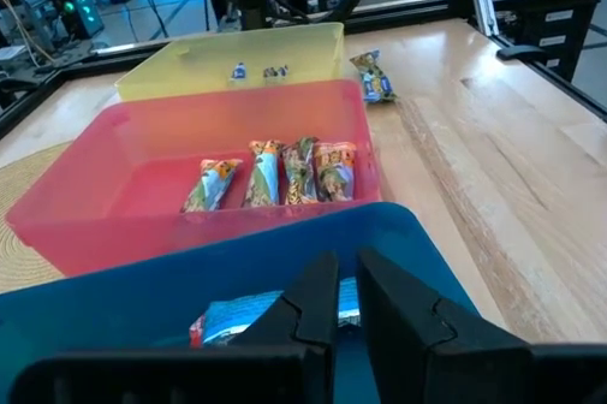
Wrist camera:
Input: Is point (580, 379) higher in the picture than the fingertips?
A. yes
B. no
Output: B
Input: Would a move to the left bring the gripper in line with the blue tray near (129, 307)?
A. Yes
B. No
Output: A
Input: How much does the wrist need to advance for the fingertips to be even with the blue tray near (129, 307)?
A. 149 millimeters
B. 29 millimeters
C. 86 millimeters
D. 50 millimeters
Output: C
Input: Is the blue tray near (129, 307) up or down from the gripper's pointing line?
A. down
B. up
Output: A
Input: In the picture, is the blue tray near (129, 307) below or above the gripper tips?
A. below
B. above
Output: A
